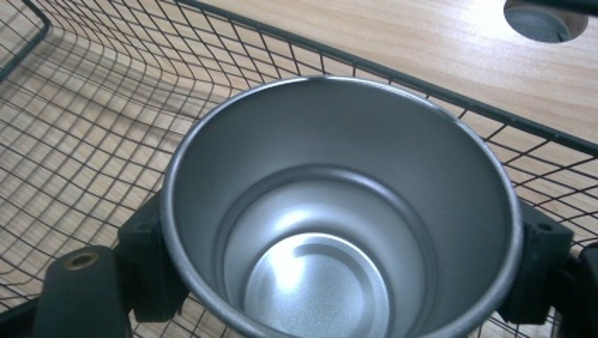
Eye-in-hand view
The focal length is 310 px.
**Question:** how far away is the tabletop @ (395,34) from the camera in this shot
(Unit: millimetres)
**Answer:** 206

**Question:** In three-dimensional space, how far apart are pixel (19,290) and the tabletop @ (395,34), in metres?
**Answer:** 0.27

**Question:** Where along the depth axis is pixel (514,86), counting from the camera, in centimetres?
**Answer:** 18

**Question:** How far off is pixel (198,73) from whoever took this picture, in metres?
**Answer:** 0.21

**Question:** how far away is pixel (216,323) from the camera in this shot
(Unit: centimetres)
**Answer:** 15

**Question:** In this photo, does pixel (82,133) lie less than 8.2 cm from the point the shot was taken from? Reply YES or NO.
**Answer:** NO

